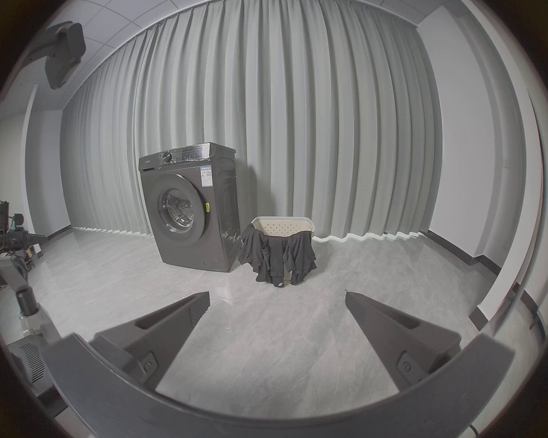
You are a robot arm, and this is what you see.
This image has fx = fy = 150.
Q: How far is the spot at pixel (151, 256) away from the spot at pixel (195, 340)? In millimetres, please.
A: 1015
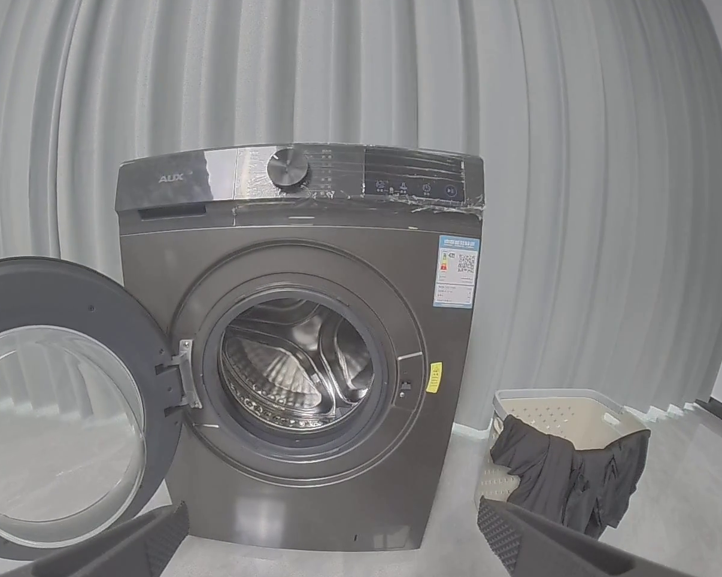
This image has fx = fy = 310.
Q: How far is the spot at pixel (153, 163) away from the spot at pixel (190, 249)? In millimetres, please.
A: 158
